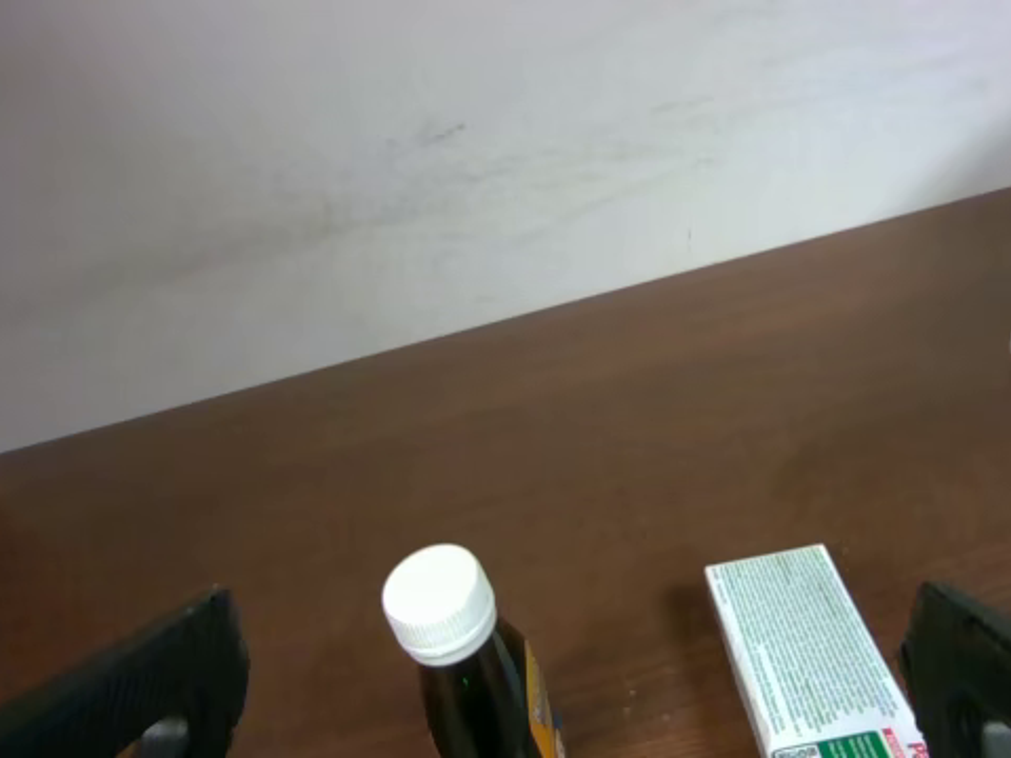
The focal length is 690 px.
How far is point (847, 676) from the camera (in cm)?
23.6
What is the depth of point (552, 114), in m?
0.568
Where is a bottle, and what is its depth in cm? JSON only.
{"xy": [483, 691], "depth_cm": 18.4}
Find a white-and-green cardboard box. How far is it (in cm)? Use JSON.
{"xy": [824, 702], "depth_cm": 22.9}
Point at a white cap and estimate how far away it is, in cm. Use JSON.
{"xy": [437, 590], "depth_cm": 17.3}
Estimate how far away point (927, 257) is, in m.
0.554
